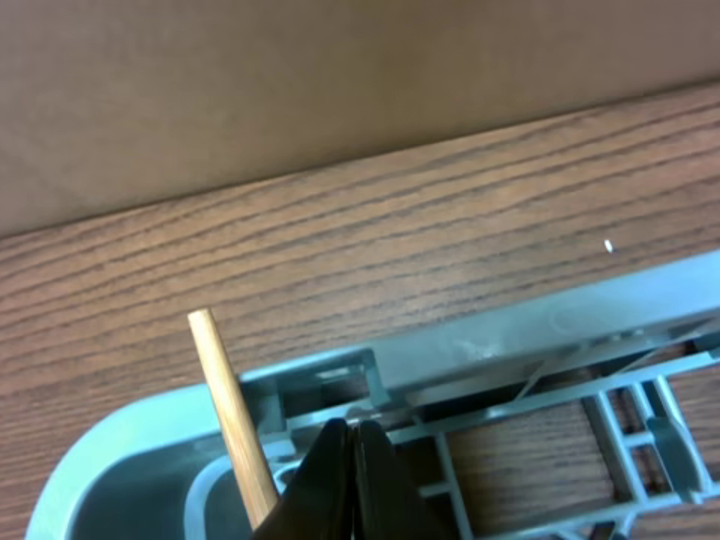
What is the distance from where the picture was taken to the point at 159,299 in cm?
20.6

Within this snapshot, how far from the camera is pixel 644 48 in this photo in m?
0.175

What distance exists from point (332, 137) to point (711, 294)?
0.459 feet

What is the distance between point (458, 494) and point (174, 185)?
0.160m

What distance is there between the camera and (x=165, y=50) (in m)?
0.136

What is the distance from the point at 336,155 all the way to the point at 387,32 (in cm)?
6.6

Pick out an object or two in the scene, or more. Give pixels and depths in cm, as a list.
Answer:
- wooden chopstick [231,408]: 9.0 cm

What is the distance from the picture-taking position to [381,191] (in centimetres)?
20.5

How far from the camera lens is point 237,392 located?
92mm

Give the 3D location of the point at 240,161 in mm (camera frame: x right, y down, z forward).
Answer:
(-48, -44, 194)

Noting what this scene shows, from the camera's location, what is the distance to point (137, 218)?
0.220 meters

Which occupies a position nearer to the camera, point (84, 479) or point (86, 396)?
point (84, 479)

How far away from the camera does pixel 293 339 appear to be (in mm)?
191

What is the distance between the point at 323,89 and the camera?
6.44 inches

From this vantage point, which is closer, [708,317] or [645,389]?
[708,317]

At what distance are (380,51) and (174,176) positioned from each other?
97 millimetres

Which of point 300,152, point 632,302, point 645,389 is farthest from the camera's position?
point 300,152

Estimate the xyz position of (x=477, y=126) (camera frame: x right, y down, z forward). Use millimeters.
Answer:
(49, -60, 203)
